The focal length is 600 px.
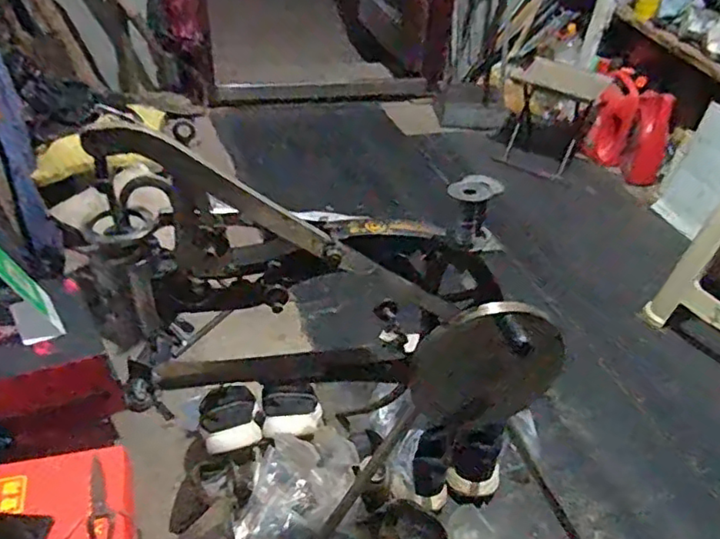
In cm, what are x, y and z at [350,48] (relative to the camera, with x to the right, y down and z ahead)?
(-2.6, -74.6, 218.5)

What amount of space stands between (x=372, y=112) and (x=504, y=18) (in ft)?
1.569

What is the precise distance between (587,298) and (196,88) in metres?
1.206

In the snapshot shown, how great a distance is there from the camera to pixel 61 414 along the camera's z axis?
2.918ft

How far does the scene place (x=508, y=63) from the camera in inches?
76.65

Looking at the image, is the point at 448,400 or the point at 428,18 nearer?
the point at 448,400

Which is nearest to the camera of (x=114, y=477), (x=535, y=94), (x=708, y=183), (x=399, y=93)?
(x=114, y=477)

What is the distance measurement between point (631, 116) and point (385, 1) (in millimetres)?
868

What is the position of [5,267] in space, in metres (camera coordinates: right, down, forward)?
(-0.471, 0.001, 0.834)

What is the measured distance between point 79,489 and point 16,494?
0.073 metres

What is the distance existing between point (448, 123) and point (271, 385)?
1354 millimetres

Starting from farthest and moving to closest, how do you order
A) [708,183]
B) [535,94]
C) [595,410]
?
1. [535,94]
2. [708,183]
3. [595,410]

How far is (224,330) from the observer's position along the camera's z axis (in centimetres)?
123.9

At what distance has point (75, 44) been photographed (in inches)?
63.96

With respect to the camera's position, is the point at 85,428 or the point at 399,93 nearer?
the point at 85,428

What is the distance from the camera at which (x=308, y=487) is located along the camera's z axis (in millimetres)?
816

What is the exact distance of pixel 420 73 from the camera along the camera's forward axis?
205.1 cm

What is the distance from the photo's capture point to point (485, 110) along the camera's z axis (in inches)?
77.53

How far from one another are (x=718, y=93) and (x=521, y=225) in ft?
1.781

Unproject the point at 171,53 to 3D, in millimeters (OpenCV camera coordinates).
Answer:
(-498, -564, 1722)

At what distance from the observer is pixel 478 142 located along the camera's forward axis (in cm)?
181.2

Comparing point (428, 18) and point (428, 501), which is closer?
point (428, 501)

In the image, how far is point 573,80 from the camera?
5.733ft
